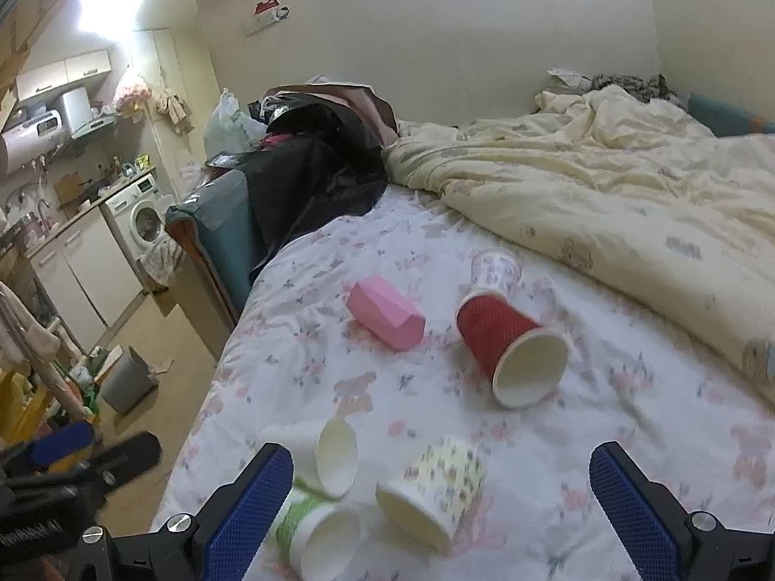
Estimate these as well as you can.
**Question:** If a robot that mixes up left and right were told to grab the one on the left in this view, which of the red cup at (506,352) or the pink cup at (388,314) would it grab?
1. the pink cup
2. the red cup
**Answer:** 2

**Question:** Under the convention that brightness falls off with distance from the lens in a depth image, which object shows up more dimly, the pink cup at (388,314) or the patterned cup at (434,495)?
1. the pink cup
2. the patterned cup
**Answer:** 1

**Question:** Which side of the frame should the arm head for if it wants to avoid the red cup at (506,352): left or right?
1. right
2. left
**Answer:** 2

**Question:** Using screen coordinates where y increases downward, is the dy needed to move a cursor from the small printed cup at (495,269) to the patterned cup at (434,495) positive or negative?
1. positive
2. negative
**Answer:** 1

